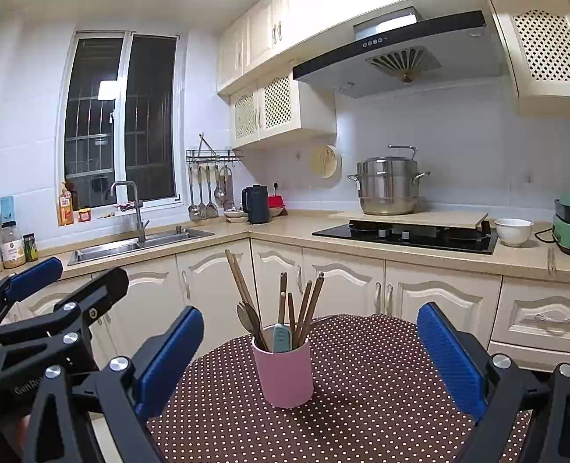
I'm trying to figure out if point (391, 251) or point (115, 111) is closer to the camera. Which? point (391, 251)
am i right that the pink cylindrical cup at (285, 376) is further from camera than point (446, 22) No.
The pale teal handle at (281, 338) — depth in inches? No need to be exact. 12
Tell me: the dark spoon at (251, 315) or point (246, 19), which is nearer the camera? dark spoon at (251, 315)
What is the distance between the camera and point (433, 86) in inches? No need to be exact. 42
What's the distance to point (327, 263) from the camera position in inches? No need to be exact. 42
